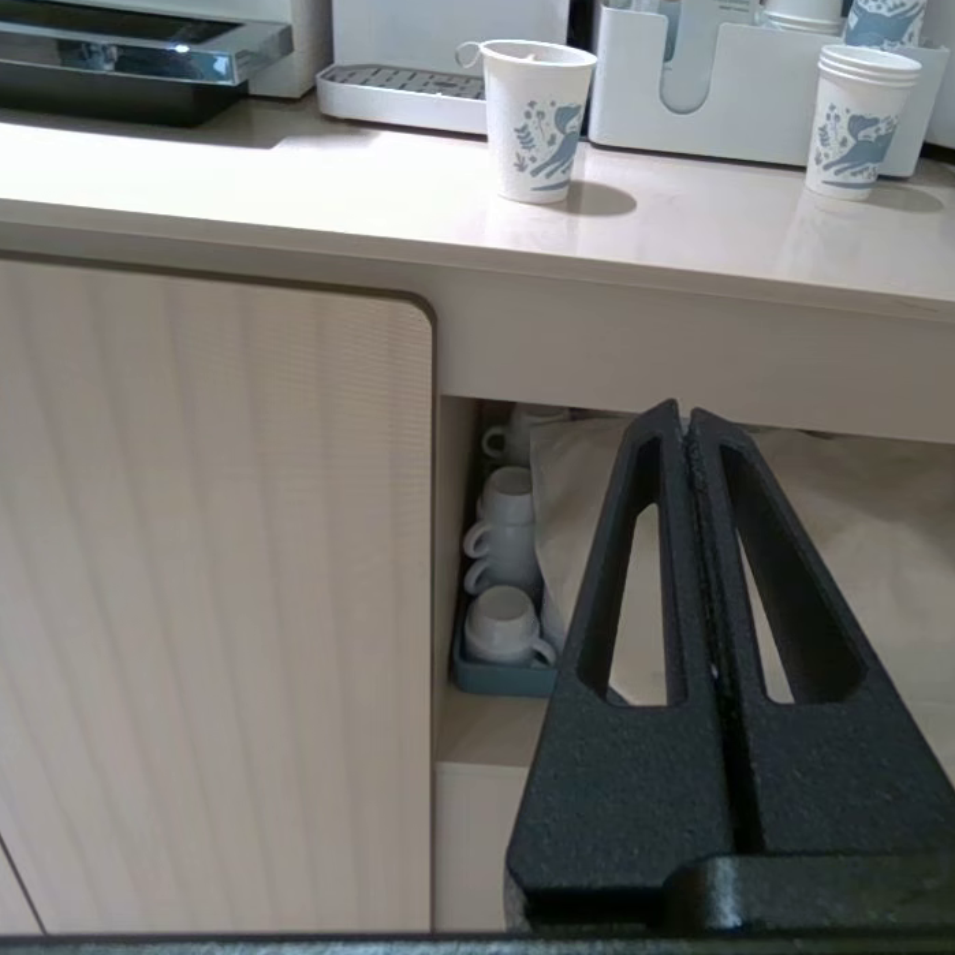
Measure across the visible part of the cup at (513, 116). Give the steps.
Actual size ≈ 10.1 cm
Edges: (499, 192), (528, 41)
Size in pixels = √((528 − 499)² + (192 − 41)²) = 154 px
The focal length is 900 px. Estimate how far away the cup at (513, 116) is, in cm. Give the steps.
Distance from the camera = focal length × actual size ÷ size in pixels = 900 × 10.1 ÷ 154 = 59.0 cm
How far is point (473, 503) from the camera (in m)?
0.92
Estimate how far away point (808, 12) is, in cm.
74.0
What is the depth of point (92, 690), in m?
0.72
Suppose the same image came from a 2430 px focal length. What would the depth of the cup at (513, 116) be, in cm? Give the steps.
Distance from the camera = focal length × actual size ÷ size in pixels = 2430 × 10.1 ÷ 154 = 159.4 cm
